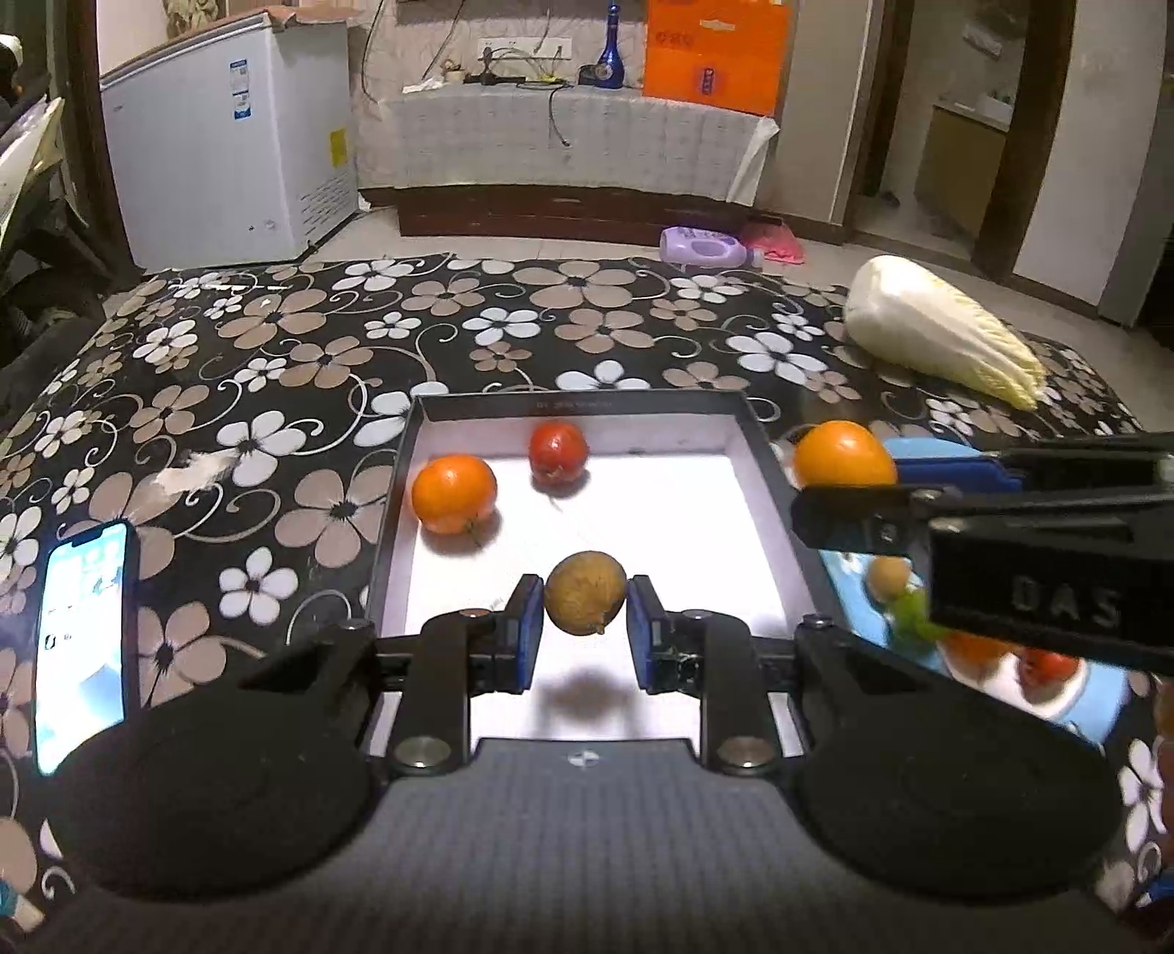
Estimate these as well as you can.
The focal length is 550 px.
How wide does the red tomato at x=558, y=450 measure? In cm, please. Approx. 3.0 cm
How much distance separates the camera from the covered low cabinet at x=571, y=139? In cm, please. Approx. 146.0 cm
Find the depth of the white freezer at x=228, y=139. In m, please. Approx. 1.209 m
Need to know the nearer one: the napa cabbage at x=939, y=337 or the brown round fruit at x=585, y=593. The brown round fruit
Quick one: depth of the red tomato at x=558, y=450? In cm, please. Approx. 26.7 cm
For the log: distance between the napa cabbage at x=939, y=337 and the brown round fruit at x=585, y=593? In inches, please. Approx. 14.8 in
